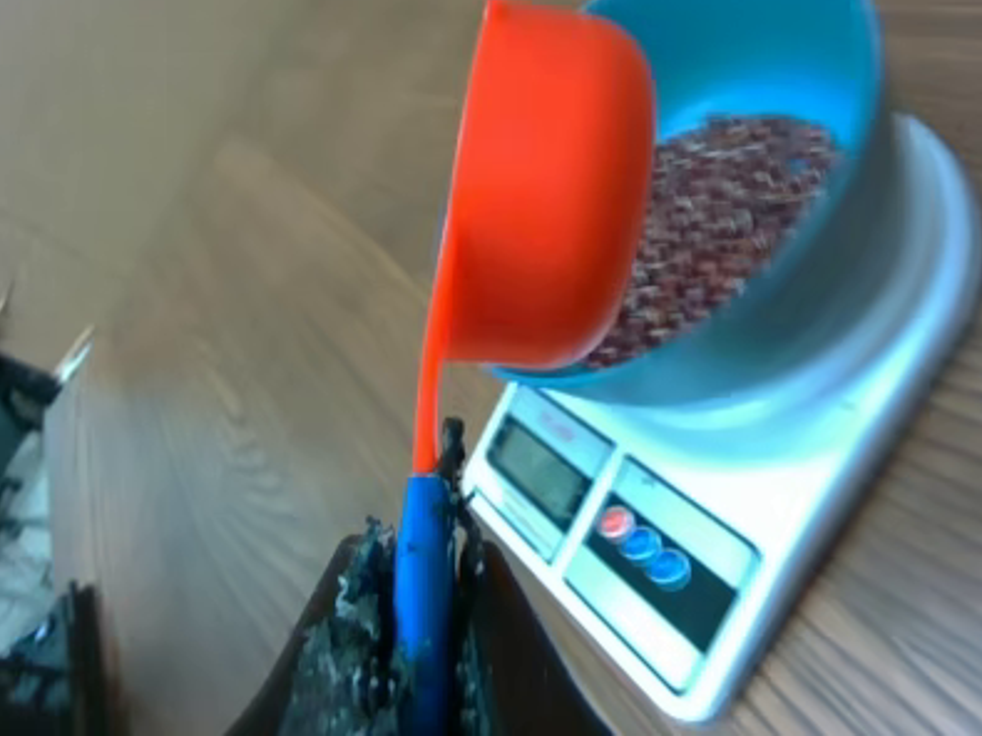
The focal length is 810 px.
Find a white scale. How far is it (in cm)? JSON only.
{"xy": [669, 508], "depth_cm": 28.6}
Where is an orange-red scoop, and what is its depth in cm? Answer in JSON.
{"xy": [565, 212], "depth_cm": 12.7}
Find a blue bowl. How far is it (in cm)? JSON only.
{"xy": [747, 16], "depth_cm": 29.0}
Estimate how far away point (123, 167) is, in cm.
97.5
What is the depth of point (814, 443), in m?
0.26
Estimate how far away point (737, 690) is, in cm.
26.0
